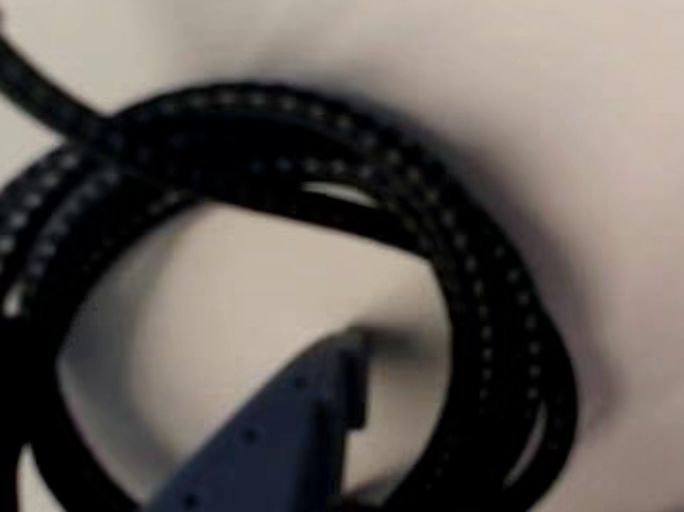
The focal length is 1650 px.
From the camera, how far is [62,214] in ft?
0.534

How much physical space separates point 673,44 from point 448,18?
22 mm

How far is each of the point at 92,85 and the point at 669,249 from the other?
6.0 cm

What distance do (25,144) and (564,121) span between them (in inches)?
2.13

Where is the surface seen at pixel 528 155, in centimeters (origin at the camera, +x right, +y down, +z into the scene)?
(1.9, -1.0, 16.4)

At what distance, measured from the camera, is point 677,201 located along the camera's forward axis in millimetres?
164

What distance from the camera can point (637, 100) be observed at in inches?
6.33

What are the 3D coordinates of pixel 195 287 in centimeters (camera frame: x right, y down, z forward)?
(-1.5, 0.3, 17.4)

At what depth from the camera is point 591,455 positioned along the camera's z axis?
0.576 ft

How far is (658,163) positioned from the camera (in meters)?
0.163

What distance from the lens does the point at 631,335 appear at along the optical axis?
0.170m

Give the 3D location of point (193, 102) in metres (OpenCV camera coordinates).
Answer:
(-0.014, -0.014, 0.152)

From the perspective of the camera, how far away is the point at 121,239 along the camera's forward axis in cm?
16.8

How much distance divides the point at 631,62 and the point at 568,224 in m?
0.018

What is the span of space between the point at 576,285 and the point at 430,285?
0.015m

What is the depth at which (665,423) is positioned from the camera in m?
0.173

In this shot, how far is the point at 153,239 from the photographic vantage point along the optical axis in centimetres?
17.2

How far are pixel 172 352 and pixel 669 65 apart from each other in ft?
0.197
